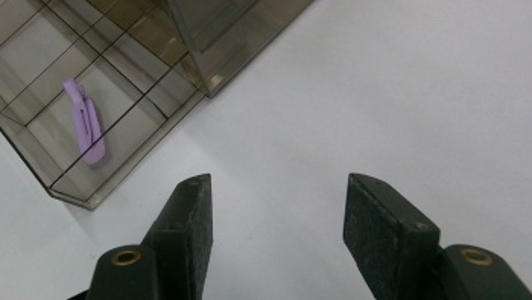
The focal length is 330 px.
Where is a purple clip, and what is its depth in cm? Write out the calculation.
Location: (84, 111)
Opposite edges: (74, 123), (98, 117)
Span in pixels = √((98 - 74)² + (123 - 117)²) = 25 px
Physical span ≈ 1.4 cm
Distance = focal length × physical span / span in pixels = 330 × 1.4 / 25 = 18.5 cm
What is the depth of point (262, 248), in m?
0.158
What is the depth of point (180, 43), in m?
0.203
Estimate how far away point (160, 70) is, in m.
0.200
